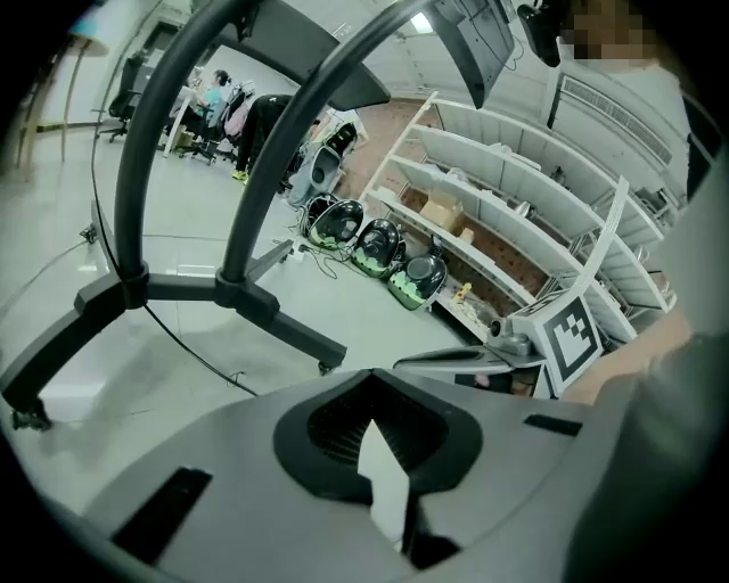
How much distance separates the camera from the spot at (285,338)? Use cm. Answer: I'd say 33.1 centimetres.
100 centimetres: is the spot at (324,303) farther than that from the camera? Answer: no
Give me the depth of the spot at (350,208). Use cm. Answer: Close to 106.3 centimetres.
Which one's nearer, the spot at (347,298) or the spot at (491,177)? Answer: That's the spot at (347,298).
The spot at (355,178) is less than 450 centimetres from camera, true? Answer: yes
